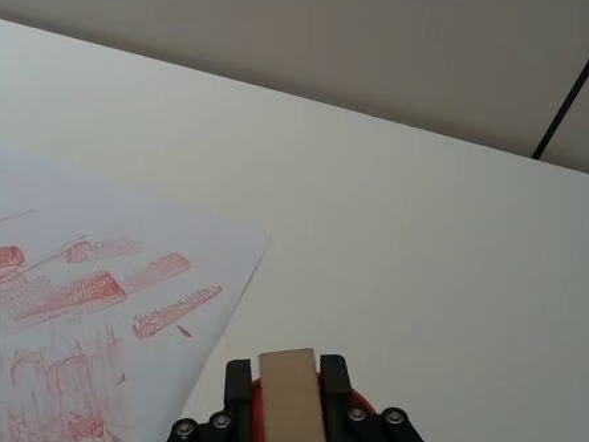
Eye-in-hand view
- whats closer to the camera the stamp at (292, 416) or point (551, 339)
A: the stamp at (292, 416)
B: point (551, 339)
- A
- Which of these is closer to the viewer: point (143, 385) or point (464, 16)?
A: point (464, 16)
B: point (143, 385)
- B
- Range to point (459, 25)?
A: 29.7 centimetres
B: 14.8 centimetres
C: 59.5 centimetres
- A
